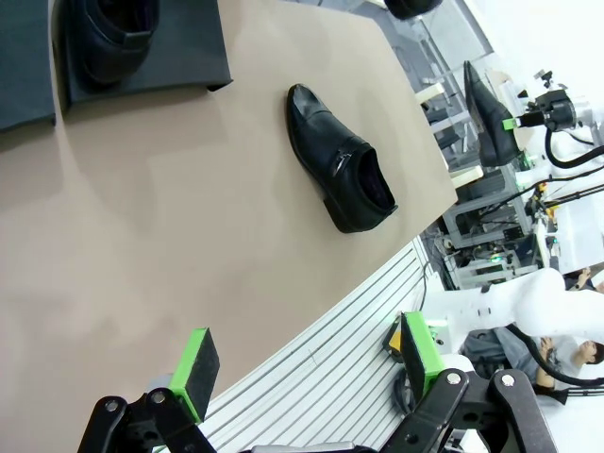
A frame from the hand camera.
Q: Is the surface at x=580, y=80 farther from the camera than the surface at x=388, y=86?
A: Yep.
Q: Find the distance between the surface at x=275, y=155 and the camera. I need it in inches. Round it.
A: Close to 21 inches.
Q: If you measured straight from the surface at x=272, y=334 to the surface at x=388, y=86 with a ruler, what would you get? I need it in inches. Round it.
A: I get 27 inches.
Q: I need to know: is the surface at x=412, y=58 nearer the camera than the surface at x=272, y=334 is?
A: Nope.
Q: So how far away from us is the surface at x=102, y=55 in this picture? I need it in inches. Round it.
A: I'd estimate 10 inches.
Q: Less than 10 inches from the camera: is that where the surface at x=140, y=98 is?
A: Nope.
